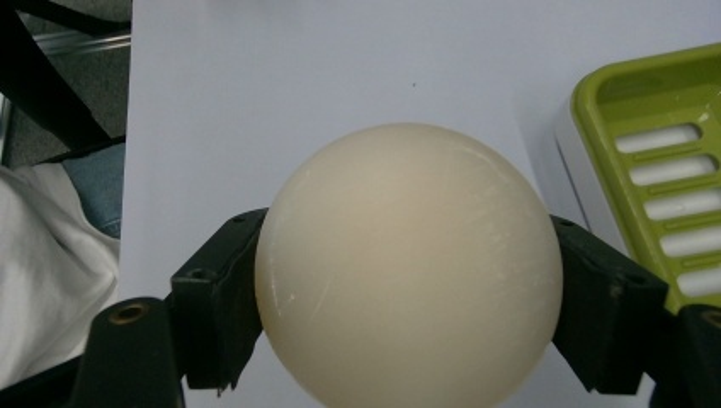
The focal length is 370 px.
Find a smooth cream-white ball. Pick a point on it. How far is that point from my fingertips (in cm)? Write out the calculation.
Where the fingertips would meet: pixel (389, 225), depth ≈ 11.2 cm
Smooth cream-white ball: pixel (408, 276), depth ≈ 7.0 cm
Ahead = object depth - fingertip depth = 7.0 - 11.2 = -4.2 cm
Right of the fingertips ≈ 0.0 cm
Down from the fingertips ≈ 0.7 cm
Total distance = √(ahead² + right² + down²) = √((-4.2)² + 0.0² + 0.7²) = 4.3 cm
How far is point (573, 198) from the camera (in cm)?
18.4
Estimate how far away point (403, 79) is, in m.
0.216
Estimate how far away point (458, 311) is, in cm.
7.0
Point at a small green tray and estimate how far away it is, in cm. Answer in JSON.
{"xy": [647, 101], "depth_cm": 18.1}
